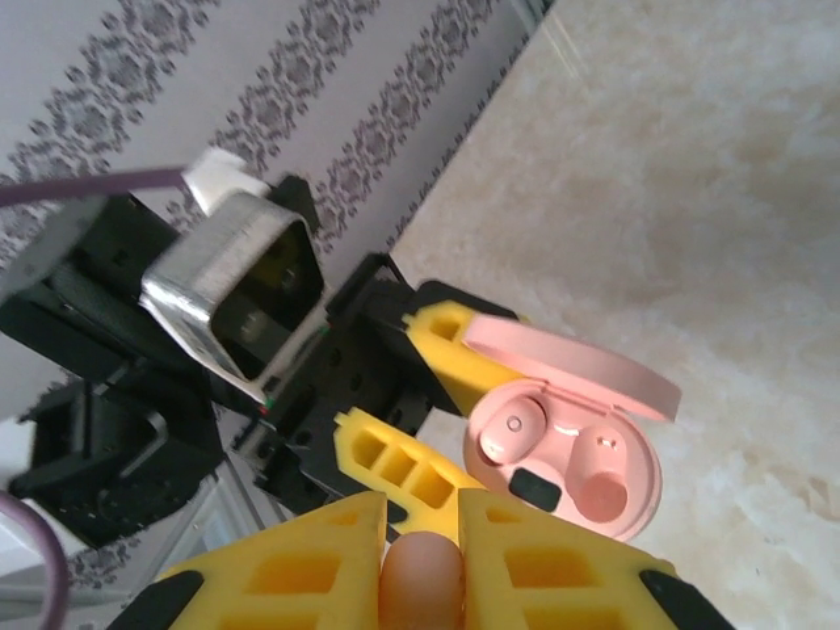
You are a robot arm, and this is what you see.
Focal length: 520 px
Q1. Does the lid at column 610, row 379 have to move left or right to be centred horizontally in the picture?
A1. Left

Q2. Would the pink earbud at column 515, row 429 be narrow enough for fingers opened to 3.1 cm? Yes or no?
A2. Yes

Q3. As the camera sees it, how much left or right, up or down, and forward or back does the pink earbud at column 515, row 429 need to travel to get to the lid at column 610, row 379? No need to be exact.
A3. 2 cm right, 2 cm up, 3 cm back

